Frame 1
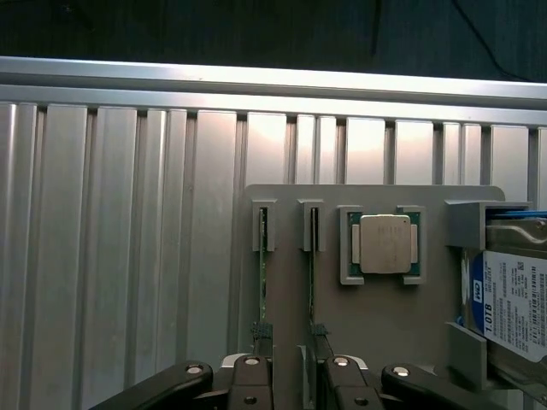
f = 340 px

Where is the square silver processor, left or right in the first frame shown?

right

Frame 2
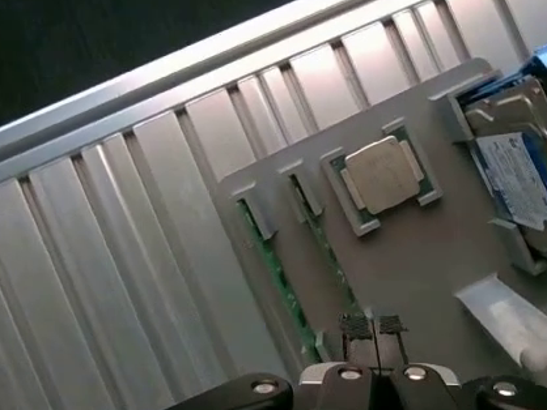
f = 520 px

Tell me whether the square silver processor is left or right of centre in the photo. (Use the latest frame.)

right

